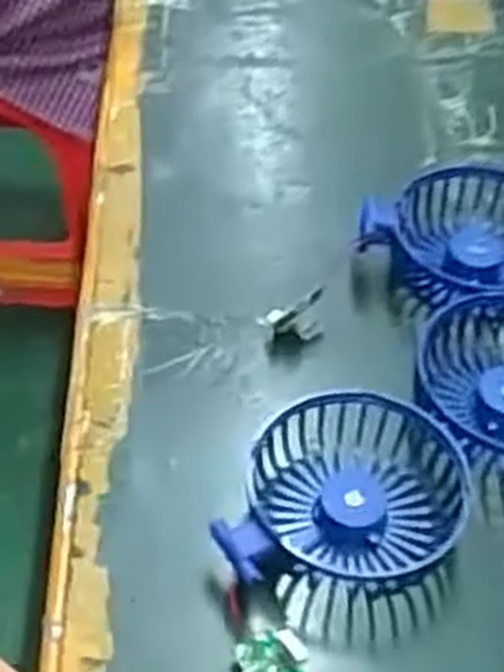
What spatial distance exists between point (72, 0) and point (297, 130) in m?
0.522

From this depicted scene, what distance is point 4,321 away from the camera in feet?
4.425

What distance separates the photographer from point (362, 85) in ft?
2.032

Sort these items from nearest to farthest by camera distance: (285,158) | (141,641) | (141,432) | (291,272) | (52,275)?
(141,641)
(141,432)
(291,272)
(285,158)
(52,275)

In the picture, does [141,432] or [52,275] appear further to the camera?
[52,275]

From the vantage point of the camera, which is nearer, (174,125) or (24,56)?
(174,125)

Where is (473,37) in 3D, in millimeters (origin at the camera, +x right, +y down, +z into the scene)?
(138, -186, 661)

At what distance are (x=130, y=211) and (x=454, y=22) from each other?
269 mm

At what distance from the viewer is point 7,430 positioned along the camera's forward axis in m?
1.311

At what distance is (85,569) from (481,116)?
0.359m

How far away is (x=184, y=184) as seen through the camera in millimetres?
572

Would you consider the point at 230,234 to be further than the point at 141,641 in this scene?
Yes

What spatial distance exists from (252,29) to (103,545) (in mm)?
385

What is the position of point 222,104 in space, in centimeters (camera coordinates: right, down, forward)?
(-1.8, -13.5, 61.0)

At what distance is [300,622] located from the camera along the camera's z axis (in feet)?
1.364

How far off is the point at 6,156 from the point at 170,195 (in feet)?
3.451

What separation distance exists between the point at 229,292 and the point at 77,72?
675 mm

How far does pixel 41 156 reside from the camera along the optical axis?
1.546m

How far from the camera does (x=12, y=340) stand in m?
1.349

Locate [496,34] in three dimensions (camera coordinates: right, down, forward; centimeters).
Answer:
(15.3, -18.9, 66.7)

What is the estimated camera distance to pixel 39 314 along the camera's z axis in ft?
4.353

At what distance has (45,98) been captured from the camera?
1132mm

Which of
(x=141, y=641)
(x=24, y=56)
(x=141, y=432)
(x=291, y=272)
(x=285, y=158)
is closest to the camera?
(x=141, y=641)
